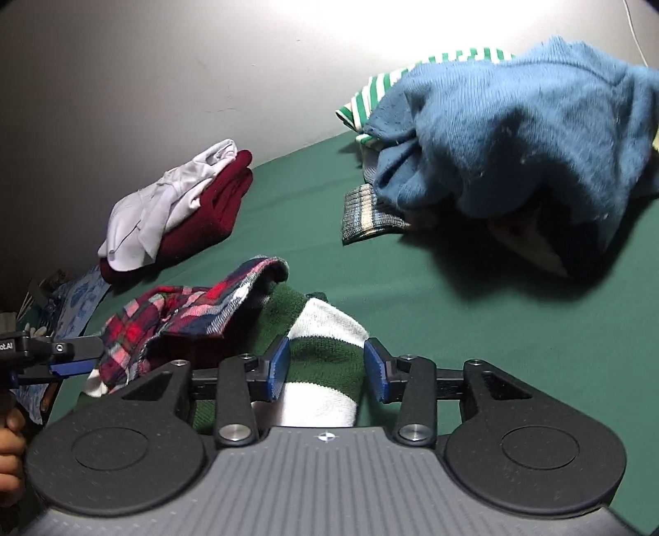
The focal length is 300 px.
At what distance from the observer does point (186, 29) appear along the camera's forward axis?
0.365m

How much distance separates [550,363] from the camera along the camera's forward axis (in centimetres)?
12.9

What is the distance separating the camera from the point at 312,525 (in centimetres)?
3.3

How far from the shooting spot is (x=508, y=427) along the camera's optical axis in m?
0.050

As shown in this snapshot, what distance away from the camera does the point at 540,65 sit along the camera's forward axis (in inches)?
5.15

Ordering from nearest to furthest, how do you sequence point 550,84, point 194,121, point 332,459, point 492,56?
point 332,459
point 550,84
point 492,56
point 194,121

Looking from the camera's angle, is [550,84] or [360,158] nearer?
[550,84]

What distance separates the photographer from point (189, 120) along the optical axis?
0.486m

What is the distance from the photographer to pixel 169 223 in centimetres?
36.4

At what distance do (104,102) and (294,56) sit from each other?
16.08 inches

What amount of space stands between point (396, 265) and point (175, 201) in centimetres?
30.6

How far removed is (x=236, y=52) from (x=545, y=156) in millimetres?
492

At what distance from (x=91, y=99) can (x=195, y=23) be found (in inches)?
11.44

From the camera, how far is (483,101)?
0.133m

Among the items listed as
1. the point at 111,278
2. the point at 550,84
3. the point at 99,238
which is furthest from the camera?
the point at 99,238

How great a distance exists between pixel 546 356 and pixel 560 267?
0.060m

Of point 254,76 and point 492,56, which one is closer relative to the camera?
point 492,56

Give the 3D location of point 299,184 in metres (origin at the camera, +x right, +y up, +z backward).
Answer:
(-0.037, 0.114, -0.410)

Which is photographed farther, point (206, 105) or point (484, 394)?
point (206, 105)

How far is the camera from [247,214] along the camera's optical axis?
40.7 centimetres

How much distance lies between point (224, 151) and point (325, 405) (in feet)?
1.381

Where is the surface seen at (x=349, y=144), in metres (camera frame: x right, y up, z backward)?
(0.036, 0.189, -0.446)

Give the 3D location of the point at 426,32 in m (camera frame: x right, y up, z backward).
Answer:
(0.158, 0.374, -0.363)
